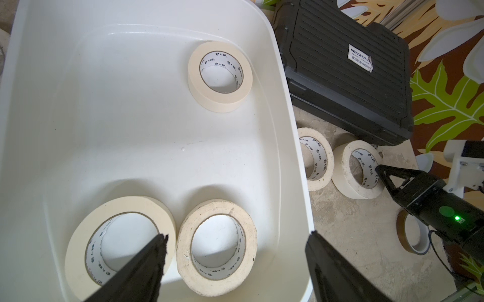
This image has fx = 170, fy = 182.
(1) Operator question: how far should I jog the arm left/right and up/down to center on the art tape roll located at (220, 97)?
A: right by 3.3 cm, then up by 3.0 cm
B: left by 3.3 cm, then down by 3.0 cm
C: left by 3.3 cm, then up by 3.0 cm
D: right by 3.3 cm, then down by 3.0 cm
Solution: C
